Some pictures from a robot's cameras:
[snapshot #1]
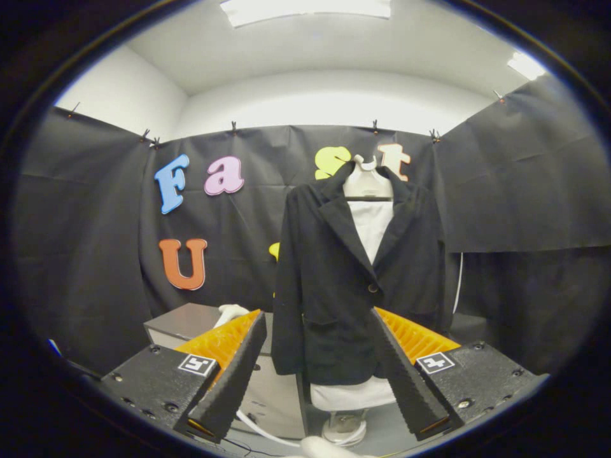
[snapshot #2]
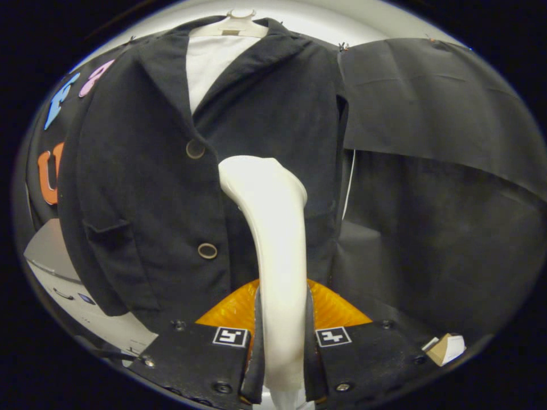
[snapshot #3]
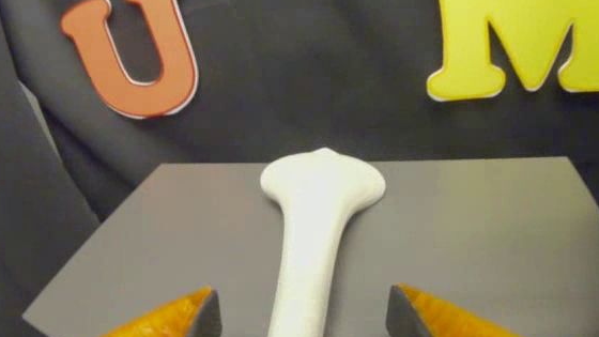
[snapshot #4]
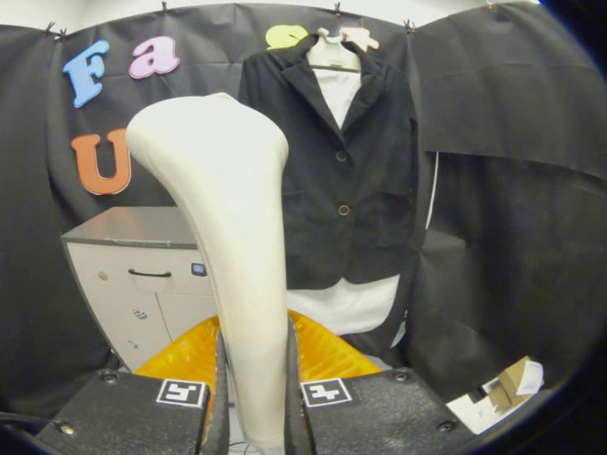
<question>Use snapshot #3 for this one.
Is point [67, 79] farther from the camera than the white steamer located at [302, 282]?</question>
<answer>yes</answer>
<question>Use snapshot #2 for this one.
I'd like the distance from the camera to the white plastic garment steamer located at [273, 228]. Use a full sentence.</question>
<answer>The distance from the camera to the white plastic garment steamer located at [273, 228] comes out to 12.1 cm.</answer>
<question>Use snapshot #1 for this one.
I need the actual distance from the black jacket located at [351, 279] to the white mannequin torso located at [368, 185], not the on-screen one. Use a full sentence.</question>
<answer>The distance of the black jacket located at [351, 279] from the white mannequin torso located at [368, 185] is about 26.5 cm.</answer>
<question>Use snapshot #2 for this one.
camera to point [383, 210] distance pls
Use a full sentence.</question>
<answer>Along the camera's viewing axis, point [383, 210] is 63.8 cm out.</answer>
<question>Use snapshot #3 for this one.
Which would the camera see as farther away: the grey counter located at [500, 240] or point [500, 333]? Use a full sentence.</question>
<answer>Of the pair the grey counter located at [500, 240] and point [500, 333], the one farther out is the grey counter located at [500, 240].</answer>
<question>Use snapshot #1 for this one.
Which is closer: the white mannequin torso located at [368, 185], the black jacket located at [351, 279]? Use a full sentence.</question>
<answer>When the white mannequin torso located at [368, 185] and the black jacket located at [351, 279] are compared by distance to the camera, the closer is the black jacket.</answer>
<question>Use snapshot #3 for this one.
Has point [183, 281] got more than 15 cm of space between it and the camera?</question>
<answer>yes</answer>
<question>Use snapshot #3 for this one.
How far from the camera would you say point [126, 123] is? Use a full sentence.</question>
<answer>From the lens, point [126, 123] is about 60.1 cm away.</answer>
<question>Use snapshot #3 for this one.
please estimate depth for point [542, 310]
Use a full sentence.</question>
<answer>The distance from the camera to point [542, 310] comes out to 16.0 cm.</answer>
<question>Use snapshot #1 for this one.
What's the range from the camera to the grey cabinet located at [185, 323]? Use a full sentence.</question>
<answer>Measured from the camera, the grey cabinet located at [185, 323] is 51.4 cm away.</answer>
